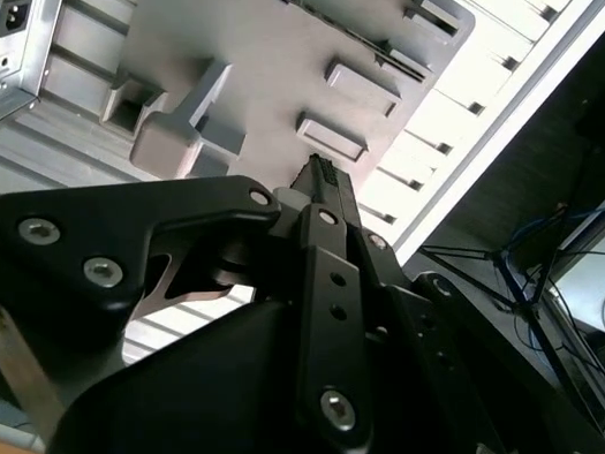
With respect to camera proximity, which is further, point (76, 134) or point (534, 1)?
point (76, 134)

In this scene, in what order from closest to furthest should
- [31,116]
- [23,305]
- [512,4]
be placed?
[23,305] < [512,4] < [31,116]

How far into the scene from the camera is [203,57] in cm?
33.5

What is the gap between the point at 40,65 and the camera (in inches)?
13.23

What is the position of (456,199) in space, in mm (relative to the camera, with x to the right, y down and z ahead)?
(136, -24, 405)

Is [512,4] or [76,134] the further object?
[76,134]

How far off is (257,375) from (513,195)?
1405 mm

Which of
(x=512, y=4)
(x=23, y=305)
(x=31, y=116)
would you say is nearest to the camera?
(x=23, y=305)

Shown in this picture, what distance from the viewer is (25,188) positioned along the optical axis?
406 millimetres

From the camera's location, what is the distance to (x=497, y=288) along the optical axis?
140.2 cm

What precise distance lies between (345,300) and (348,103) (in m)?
0.283

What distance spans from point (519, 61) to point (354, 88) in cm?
12.6

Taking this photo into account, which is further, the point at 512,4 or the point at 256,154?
the point at 256,154

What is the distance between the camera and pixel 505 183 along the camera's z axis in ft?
4.302

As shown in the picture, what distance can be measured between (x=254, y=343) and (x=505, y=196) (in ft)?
4.569

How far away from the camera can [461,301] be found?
0.401 feet

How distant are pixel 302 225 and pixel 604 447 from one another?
0.256 ft

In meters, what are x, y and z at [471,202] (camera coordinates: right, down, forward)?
(0.496, -0.073, 1.346)

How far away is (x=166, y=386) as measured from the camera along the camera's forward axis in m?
0.065

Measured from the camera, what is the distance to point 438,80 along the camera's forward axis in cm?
34.6

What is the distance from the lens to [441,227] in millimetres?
1393

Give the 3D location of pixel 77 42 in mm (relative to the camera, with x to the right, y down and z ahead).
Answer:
(-170, -140, 335)

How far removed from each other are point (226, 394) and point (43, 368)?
1.11 inches
